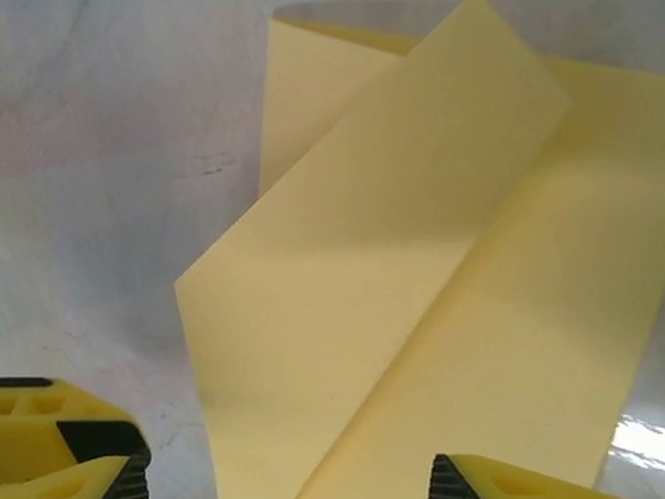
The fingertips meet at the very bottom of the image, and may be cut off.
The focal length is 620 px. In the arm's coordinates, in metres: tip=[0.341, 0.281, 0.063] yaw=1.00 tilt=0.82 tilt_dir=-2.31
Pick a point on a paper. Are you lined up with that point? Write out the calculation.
Paper: pixel (512, 369)
Going straight down, the gripper lands at: (471, 366)
Error right in the picture ≈ 0.008 m
Error up in the picture ≈ 0.003 m
Picture right, in the arm's axes = (cos(yaw), sin(yaw)) = (cos(1.00), sin(1.00)) = (0.540, 0.841)
Picture up, in the arm's axes = (-sin(yaw), cos(yaw)) = (-0.841, 0.540)
Move = error right × picture right + error up × picture up = 0.008 × (0.540, 0.841) + 0.003 × (-0.841, 0.540) = (0.002, 0.008) m
Goal = tip + move = (0.341, 0.281) + (0.002, 0.008) = (0.343, 0.289) m
Length of the move = √(0.002² + 0.008²) = 0.008 m
Lined up (within 0.02 m)? 0.008 < 0.02, so yes
